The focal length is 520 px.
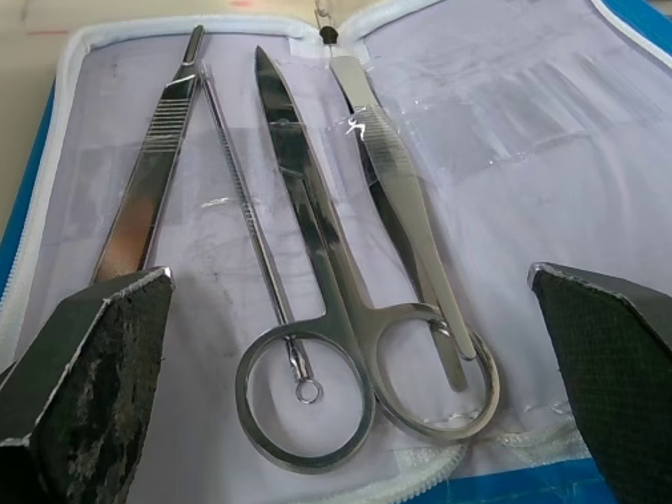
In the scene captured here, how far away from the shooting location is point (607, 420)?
0.077 metres

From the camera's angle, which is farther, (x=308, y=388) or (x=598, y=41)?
(x=598, y=41)

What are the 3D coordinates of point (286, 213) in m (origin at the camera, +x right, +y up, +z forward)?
(-0.011, 0.009, 0.118)

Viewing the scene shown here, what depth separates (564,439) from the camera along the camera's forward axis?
0.089m

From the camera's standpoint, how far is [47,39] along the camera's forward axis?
198mm

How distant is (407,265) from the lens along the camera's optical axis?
11.0 centimetres

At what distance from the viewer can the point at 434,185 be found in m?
0.124

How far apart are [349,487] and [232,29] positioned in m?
0.155

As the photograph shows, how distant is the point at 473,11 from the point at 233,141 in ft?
0.283

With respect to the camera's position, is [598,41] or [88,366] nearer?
[88,366]

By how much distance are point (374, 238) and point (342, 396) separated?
0.037 meters

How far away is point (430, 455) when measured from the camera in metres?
0.084

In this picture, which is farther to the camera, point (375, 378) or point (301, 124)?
point (301, 124)

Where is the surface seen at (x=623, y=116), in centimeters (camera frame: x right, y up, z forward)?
(6.8, 3.2, 13.0)

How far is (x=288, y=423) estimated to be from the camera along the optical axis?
8.7cm

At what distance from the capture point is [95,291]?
83 mm

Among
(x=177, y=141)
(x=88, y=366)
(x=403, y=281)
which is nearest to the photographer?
(x=88, y=366)

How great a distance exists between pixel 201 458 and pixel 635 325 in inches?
2.64

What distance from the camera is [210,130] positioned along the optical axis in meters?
0.140

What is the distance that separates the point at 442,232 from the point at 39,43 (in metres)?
0.177

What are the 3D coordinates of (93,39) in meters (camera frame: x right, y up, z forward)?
(-0.080, 0.070, 0.168)

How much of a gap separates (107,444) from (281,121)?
98mm

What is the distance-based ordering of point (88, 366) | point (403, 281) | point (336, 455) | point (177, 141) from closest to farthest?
point (88, 366)
point (336, 455)
point (403, 281)
point (177, 141)
